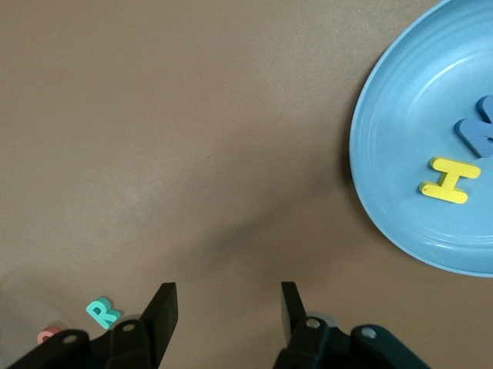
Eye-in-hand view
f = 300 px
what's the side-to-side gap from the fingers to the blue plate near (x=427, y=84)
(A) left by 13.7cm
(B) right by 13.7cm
B
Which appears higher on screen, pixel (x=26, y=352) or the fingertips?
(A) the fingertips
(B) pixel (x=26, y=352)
A
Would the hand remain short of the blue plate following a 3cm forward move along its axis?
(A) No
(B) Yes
B
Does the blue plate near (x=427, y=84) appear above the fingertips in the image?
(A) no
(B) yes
B
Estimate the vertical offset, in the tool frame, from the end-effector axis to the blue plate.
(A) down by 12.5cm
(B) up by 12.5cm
B
